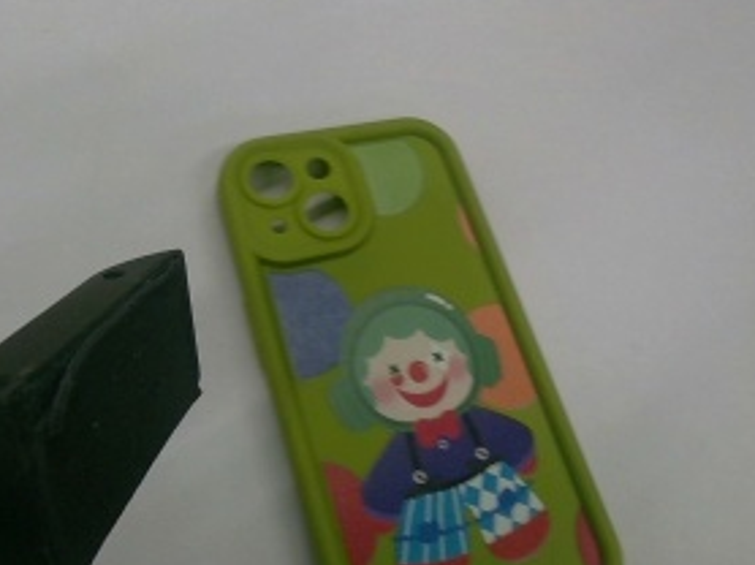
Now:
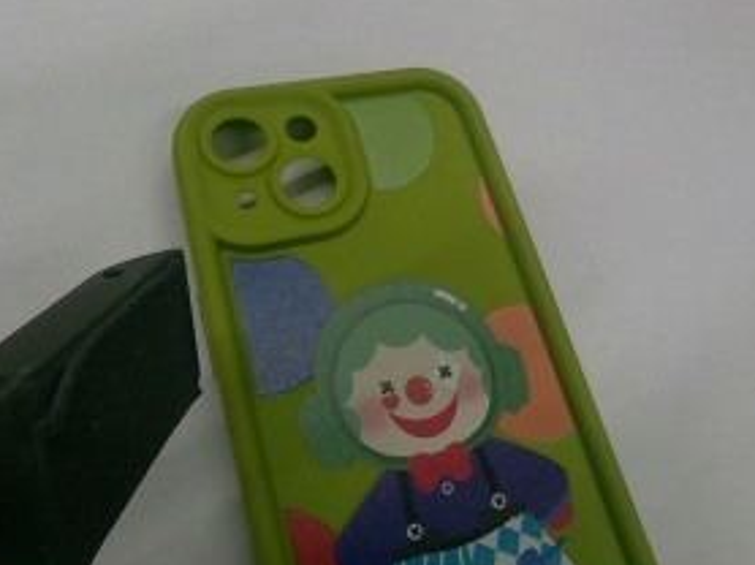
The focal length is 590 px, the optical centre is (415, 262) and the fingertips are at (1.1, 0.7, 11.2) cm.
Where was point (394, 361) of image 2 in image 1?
[399, 350]
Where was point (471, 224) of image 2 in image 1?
[453, 242]
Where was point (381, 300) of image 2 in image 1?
[387, 303]
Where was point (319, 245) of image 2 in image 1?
[336, 261]
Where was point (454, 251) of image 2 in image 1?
[441, 263]
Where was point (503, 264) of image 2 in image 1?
[479, 273]
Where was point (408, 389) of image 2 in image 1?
[410, 371]
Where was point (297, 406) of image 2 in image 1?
[327, 385]
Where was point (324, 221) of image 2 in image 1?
[340, 242]
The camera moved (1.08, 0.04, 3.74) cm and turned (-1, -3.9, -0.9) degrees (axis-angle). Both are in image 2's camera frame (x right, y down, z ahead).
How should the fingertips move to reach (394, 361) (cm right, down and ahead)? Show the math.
Match in image 1: (399, 350)
Lens distortion: small
With the camera's turn undone = (399, 350) rotated by (1, 3.9, 0.9) degrees = (438, 340)
Shift in x = 438 - 394 = 44 px
Pixels from centre = 438 - 415 = 23 px
Depth = (focal length · move right - pixels from centre · move ahead) / shift = (590 · 1.08 - 23 · 3.74) / 44 = (637.2 - 86.02) / 44 = 551.18 / 44 = 12.5 cm
Right of the camera = (x - centre x) · depth / focal length = (394 - 415) · 12.5 / 590 = -0.4 cm
Down from the camera = (y - centre y) · depth / focal length = (361 - 262) · 12.5 / 590 = 2.1 cm
From the fingertips = (right, down, depth) - fingertips = (-0.4, 2.1, 12.5) - (1.1, 0.7, 11.2) = (-1.5, 1.4, 1.3) cm
Is that point where the fingertips would close? maybe
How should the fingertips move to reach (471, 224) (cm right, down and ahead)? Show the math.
Match in image 1: (453, 242)
Lens distortion: small
With the camera's turn undone = (453, 242) rotated by (1, 3.9, 0.9) degrees = (494, 232)
Shift in x = 494 - 471 = 23 px
Pixels from centre = 494 - 415 = 79 px
Depth = (focal length · move right - pixels from centre · move ahead) / shift = (590 · 1.08 - 79 · 3.74) / 23 = (637.2 - 295.46) / 23 = 341.74 / 23 = 14.9 cm
Right of the camera = (x - centre x) · depth / focal length = (471 - 415) · 14.9 / 590 = 1.4 cm
Down from the camera = (y - centre y) · depth / focal length = (224 - 262) · 14.9 / 590 = -1.0 cm
From the fingertips = (right, down, depth) - fingertips = (1.4, -1.0, 14.9) - (1.1, 0.7, 11.2) = (0.3, -1.7, 3.7) cm
Is that point where the fingertips would close? no
